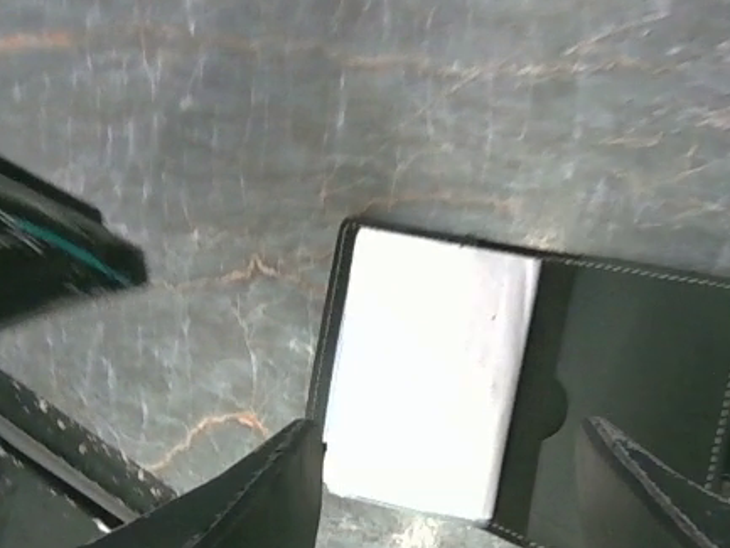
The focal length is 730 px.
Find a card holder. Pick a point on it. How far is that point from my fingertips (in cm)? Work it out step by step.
Where the fingertips would meet: pixel (449, 434), depth ≈ 14.9 cm
Card holder: pixel (634, 346), depth ≈ 23.6 cm
Ahead = object depth − fingertip depth = 23.6 − 14.9 = 8.7 cm
Right of the fingertips ≈ 5.9 cm
Down from the fingertips ≈ -1.8 cm
Total distance = √(ahead² + right² + down²) = √(8.7² + 5.9² + (-1.8)²) = 10.7 cm
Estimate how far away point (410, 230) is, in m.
0.278
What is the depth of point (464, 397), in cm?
25.7
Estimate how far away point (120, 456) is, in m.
0.341
